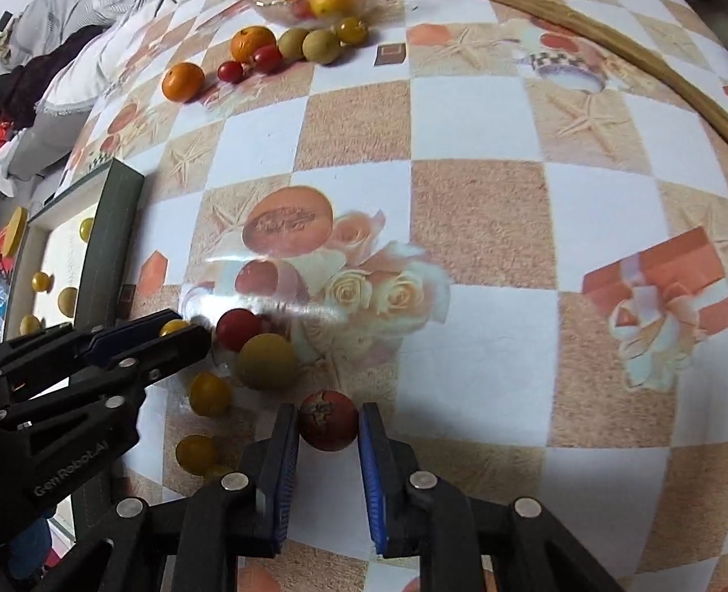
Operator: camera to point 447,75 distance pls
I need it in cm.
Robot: approximately 17.1 cm
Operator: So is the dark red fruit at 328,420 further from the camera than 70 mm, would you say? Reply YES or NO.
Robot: YES
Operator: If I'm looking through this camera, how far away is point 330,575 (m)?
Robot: approximately 0.124 m
